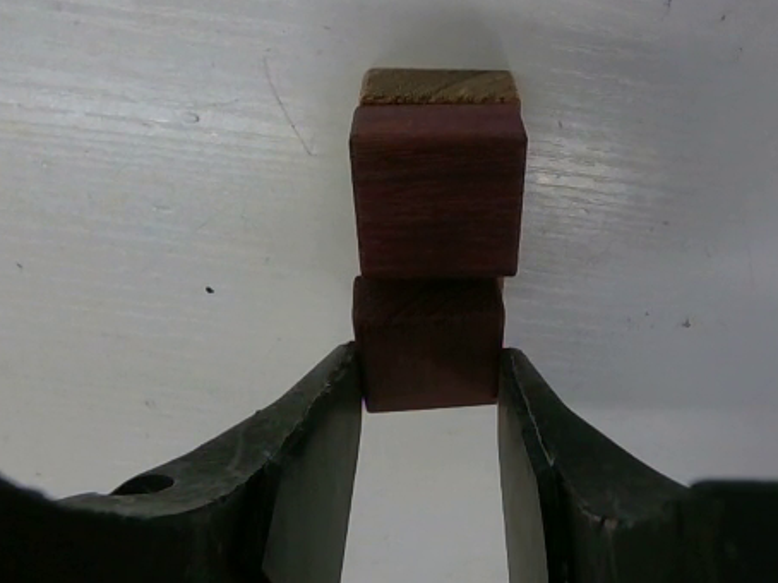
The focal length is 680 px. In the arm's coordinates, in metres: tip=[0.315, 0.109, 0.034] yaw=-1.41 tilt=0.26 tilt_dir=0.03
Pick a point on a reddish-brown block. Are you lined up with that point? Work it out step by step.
Reddish-brown block: at (429, 319)
Going straight down, the gripper lands at: (429, 362)
Error right in the image ≈ 0.001 m
Error up in the image ≈ 0.018 m
Image right, in the arm's axes = (cos(yaw), sin(yaw)) = (cos(-1.41), sin(-1.41)) = (0.160, -0.987)
Image up, in the arm's axes = (-sin(yaw), cos(yaw)) = (0.987, 0.160)
Move = error right × image right + error up × image up = 0.001 × (0.160, -0.987) + 0.018 × (0.987, 0.160) = (0.018, 0.002) m
Goal = tip + move = (0.315, 0.109) + (0.018, 0.002) = (0.333, 0.111) m
Length of the move = √(0.018² + 0.002²) = 0.018 m
Lined up (within 0.02 m)? 0.018 < 0.02, so yes
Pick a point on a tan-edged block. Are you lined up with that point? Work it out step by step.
Tan-edged block: at (439, 86)
Going straight down, the gripper lands at: (429, 362)
Error right in the image ≈ 0.003 m
Error up in the image ≈ 0.057 m
Image right, in the arm's axes = (cos(yaw), sin(yaw)) = (cos(-1.41), sin(-1.41)) = (0.160, -0.987)
Image up, in the arm's axes = (-sin(yaw), cos(yaw)) = (0.987, 0.160)
Move = error right × image right + error up × image up = 0.003 × (0.160, -0.987) + 0.057 × (0.987, 0.160) = (0.057, 0.006) m
Goal = tip + move = (0.315, 0.109) + (0.057, 0.006) = (0.372, 0.115) m
Length of the move = √(0.057² + 0.006²) = 0.057 m
Lined up (within 0.02 m)? 0.057 ≥ 0.02, so no
